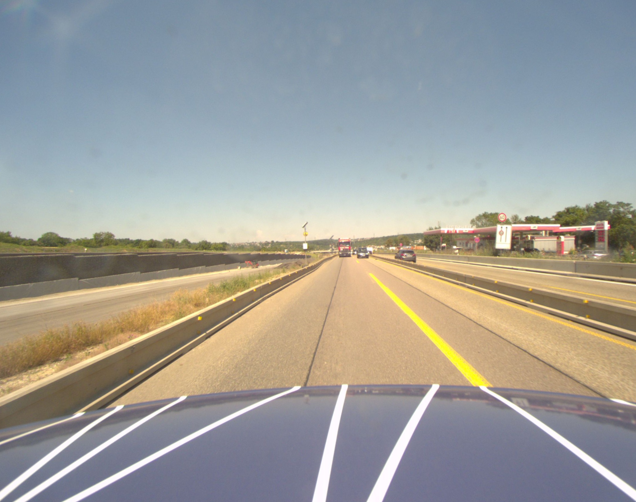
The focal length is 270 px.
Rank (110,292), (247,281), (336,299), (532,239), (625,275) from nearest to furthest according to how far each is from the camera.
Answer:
1. (336,299)
2. (625,275)
3. (247,281)
4. (110,292)
5. (532,239)

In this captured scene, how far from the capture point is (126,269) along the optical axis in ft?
149

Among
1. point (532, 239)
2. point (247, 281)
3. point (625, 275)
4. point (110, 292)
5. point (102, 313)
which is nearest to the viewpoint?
point (625, 275)

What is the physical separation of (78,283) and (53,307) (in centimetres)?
1685

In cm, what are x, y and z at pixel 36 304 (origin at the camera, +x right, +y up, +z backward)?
(-2446, -472, -2653)

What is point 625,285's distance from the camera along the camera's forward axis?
9763 millimetres

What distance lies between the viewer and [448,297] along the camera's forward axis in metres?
8.29

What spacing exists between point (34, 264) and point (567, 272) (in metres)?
48.8

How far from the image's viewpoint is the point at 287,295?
10.3 metres

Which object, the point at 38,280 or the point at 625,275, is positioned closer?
the point at 625,275

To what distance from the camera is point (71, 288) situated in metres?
37.0

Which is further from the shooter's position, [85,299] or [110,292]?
[110,292]

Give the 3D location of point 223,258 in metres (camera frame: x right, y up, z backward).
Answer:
(-25.10, -1.97, -76.62)

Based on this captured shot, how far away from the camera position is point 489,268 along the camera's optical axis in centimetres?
1924

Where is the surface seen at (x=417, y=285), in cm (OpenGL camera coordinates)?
(437, -146, -1118)

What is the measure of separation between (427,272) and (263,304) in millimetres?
9840

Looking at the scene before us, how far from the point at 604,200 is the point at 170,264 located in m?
94.2

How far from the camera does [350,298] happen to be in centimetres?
876

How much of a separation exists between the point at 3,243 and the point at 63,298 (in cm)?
7591

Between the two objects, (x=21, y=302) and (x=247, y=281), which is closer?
(x=247, y=281)

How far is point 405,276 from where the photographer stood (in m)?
14.4

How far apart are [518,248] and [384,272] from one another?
36147 mm

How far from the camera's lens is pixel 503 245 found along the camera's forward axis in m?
20.3
